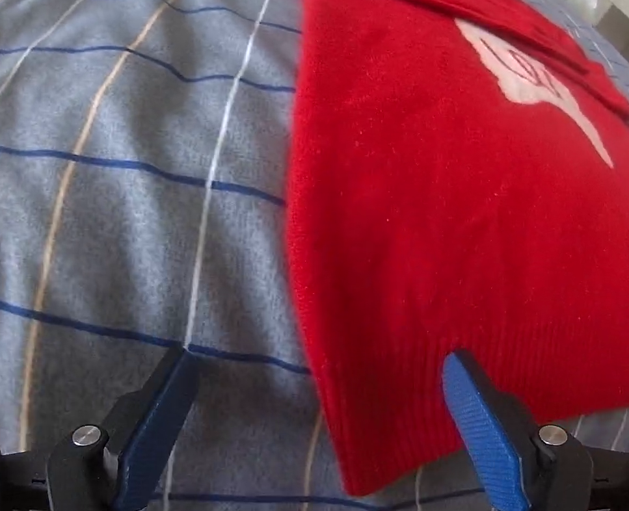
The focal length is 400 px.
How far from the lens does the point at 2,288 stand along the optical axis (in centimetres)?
9.4

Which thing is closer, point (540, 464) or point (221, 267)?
point (540, 464)

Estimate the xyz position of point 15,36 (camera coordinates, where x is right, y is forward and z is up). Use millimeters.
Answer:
(-131, 120, 95)

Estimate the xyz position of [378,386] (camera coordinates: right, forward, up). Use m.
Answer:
(0.020, 0.121, -0.041)

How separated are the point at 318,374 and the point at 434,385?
0.135ft

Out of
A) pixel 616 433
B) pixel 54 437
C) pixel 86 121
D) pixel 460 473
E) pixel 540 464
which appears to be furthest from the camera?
pixel 616 433

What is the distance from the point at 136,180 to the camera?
11.5 cm

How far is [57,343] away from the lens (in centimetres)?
9.8

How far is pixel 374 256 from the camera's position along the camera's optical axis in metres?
0.124

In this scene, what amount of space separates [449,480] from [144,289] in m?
0.132

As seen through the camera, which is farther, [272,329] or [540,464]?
[272,329]

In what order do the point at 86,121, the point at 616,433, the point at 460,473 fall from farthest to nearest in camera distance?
1. the point at 616,433
2. the point at 460,473
3. the point at 86,121

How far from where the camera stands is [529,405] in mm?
131

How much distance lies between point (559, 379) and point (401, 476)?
0.247ft

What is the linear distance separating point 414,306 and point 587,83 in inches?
12.98

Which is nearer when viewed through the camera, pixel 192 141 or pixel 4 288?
pixel 4 288

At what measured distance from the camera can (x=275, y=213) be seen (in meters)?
0.125

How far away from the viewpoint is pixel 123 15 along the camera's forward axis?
0.468ft

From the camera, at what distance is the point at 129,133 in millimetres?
119

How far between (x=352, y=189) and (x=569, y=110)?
0.676 feet

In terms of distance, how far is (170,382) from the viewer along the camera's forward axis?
90 millimetres

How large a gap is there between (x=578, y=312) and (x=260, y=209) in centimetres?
13.9

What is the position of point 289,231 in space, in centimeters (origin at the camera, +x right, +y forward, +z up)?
(-0.8, 12.0, 0.7)
